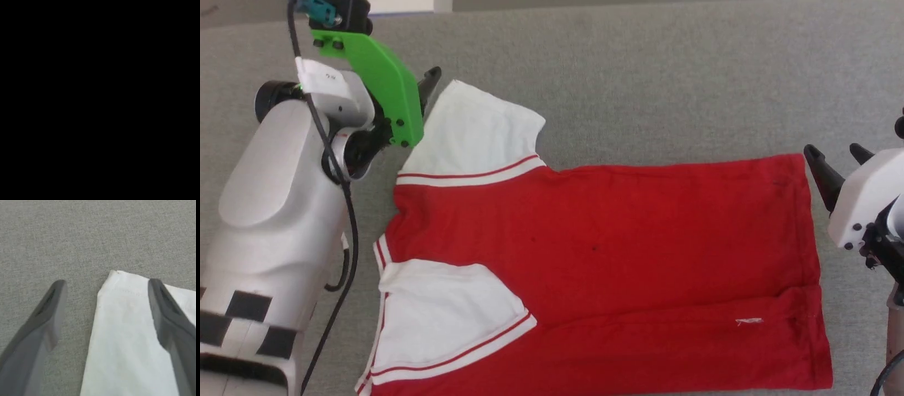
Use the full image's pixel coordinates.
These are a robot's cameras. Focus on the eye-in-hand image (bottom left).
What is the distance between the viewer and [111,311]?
17.6 centimetres

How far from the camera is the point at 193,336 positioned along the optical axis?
7.4cm

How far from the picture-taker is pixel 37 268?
181 millimetres

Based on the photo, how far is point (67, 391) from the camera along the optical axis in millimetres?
164

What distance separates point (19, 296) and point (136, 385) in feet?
0.380

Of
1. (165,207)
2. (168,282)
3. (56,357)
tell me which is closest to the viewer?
(56,357)

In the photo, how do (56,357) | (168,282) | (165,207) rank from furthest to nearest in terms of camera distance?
1. (165,207)
2. (168,282)
3. (56,357)

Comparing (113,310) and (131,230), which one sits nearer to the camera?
(113,310)

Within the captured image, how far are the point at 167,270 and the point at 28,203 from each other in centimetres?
14.9

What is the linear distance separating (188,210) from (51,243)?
0.149 m

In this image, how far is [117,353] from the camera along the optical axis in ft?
0.559

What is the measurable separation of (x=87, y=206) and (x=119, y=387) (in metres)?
0.166

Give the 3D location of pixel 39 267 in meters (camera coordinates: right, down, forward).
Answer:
(-0.051, -0.027, 0.182)

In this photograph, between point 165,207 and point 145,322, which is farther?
point 165,207

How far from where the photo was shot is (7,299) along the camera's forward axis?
17.3 cm

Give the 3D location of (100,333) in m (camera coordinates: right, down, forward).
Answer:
(0.002, 0.027, 0.172)

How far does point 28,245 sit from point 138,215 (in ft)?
0.366

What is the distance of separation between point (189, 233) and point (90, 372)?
161mm

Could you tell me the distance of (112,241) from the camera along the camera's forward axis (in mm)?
195

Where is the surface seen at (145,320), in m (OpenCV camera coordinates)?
(0.040, 0.018, 0.177)

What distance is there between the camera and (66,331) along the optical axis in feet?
0.564

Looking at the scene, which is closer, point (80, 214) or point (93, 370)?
point (93, 370)

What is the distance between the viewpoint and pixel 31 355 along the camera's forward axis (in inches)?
3.02
